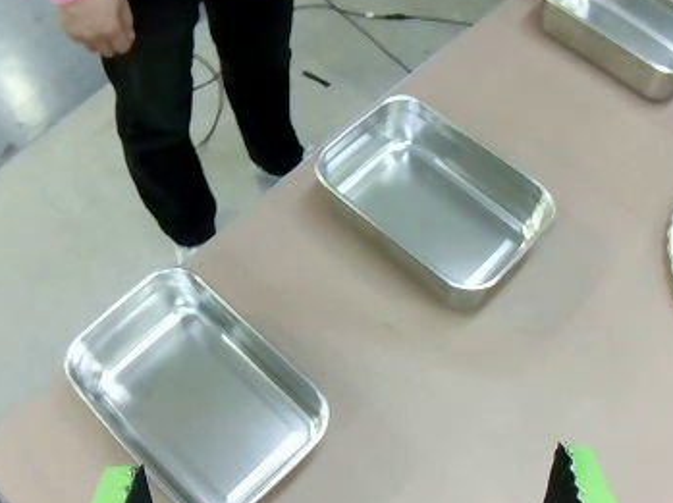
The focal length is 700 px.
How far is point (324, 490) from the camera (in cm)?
51.1
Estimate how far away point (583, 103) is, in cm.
66.7
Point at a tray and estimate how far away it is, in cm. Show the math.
Position in the image: (201, 399)
Edges: (133, 455), (256, 332)
Span in pixels = √((256 − 133)² + (455 − 332)²) = 174 px
Physical span ≈ 12.9 cm
Distance from the camera = focal length × physical span ÷ span in pixels = 700 × 12.9 ÷ 174 = 51.9 cm
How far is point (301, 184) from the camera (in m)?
0.631
